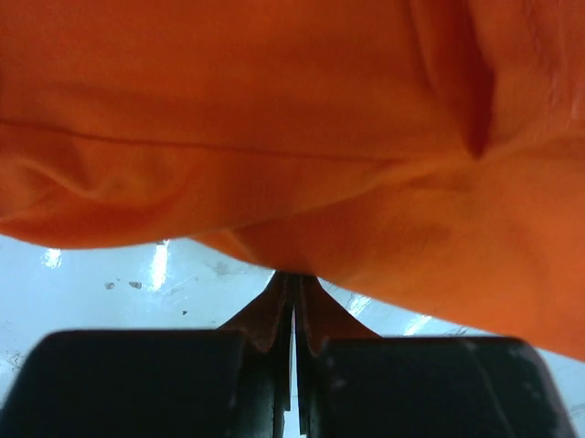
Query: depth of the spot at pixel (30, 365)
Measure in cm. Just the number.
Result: 3.3
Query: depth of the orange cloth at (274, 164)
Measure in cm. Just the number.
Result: 10.8
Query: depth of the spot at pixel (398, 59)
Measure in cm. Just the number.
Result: 9.6
